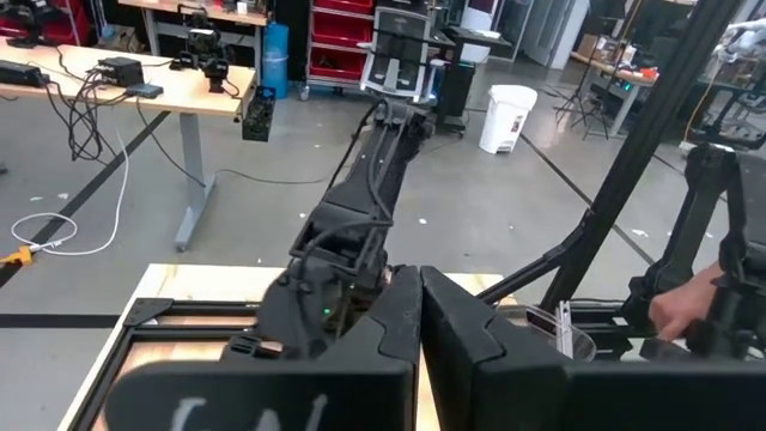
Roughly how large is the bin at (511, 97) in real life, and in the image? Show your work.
Real size ≈ 62.8 cm
Opposite edges: (502, 150), (515, 85)
Size in the image = √((515 - 502)² + (150 - 85)²) = 66 px
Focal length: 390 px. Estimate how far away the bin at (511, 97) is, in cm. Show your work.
Depth = focal length · real size / size in the image = 390 · 62.8 / 66 = 371.1 cm
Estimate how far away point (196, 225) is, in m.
2.200
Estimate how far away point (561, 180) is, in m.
3.601
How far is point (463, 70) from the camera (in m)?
3.763
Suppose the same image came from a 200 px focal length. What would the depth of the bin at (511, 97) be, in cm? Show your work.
Depth = focal length · real size / size in the image = 200 · 62.8 / 66 = 190.3 cm
